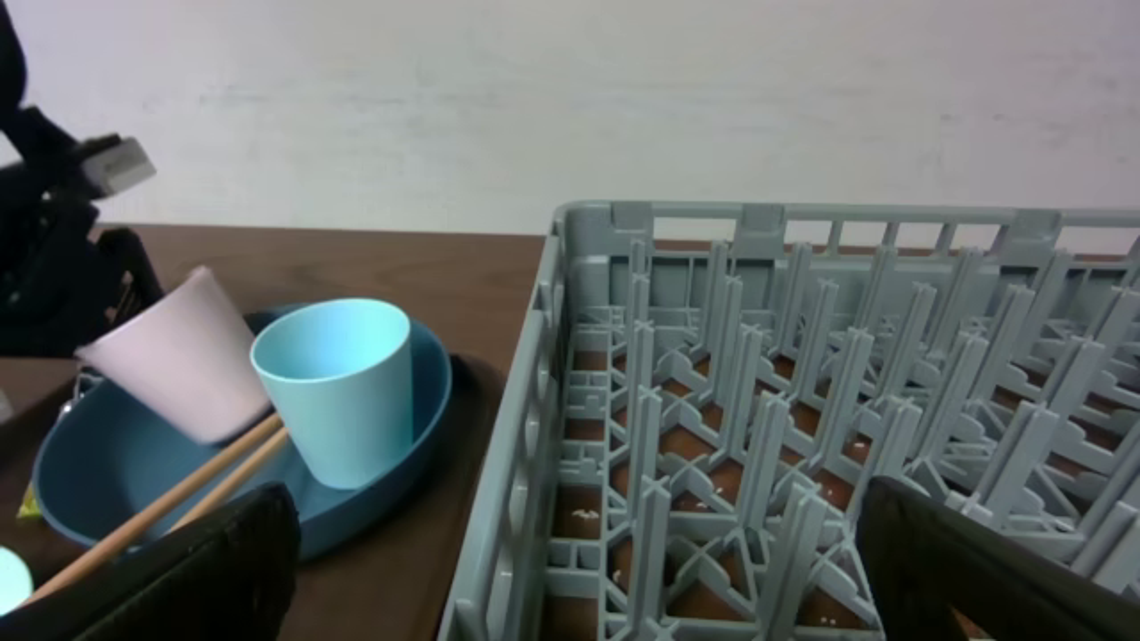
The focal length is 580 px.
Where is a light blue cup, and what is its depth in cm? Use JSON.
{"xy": [330, 355], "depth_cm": 31.6}
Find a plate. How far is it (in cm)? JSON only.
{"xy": [116, 456], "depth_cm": 31.2}
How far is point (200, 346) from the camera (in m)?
0.289
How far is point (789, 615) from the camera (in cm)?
22.1
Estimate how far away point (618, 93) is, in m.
0.541
